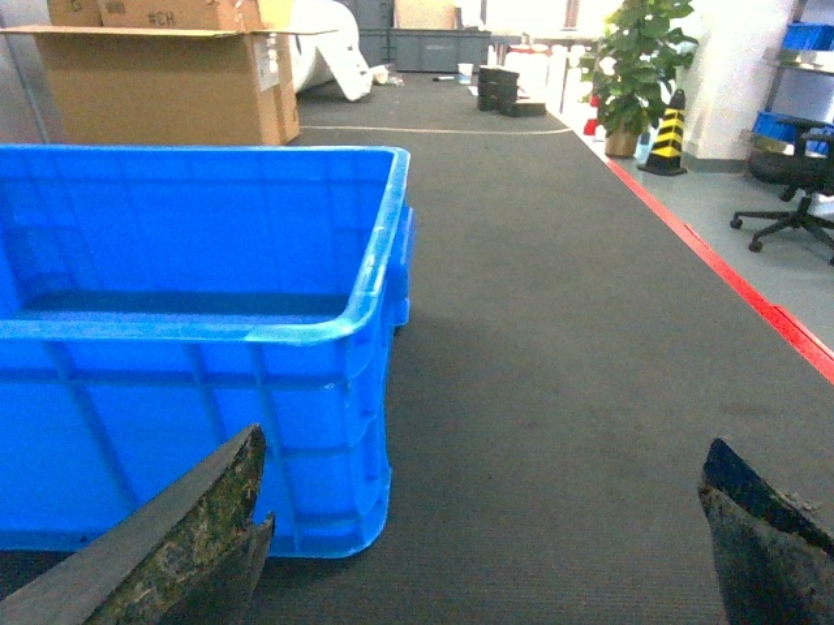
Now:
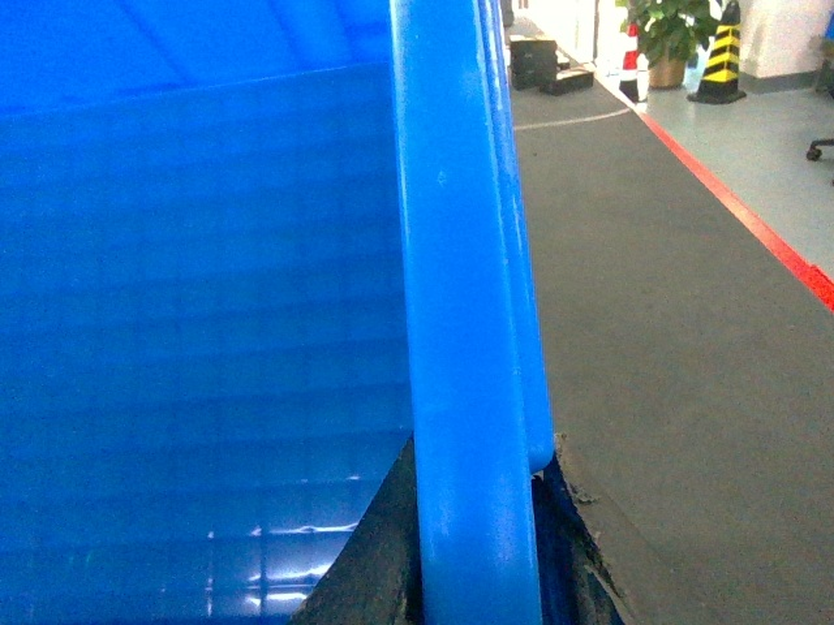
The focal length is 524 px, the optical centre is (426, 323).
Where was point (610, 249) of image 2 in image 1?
[533, 208]
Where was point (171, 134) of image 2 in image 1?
out of view
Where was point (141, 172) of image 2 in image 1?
out of view
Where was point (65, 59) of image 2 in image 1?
out of view
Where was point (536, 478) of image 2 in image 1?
on the gripper
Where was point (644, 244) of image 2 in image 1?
[562, 207]
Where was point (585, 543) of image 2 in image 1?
on the gripper
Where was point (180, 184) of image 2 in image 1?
out of view
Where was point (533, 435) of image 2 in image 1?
on the gripper
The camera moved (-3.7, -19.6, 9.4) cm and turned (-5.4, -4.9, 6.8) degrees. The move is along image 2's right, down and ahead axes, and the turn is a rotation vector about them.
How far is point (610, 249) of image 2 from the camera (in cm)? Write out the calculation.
In image 1: (533, 208)
Lens distortion: small
With the camera's turn undone = (533, 208) rotated by (5.4, 4.9, -6.8) degrees = (566, 137)
Parallax in y = 137 - 249 = -112 px
Pixels from centre = 137 - 323 = -186 px
Depth = (focal length × move down - pixels from centre × move ahead) / parallax = (524 × (-19.6) - (-186) × 9.4) / (-112) = (-10270.4 - (-1748.4)) / (-112) = -8522 / (-112) = 76.1 cm
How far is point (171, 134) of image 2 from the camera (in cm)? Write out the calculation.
In image 1: out of view, so can't triangulate
Depth by eye ≈ 26.2 cm
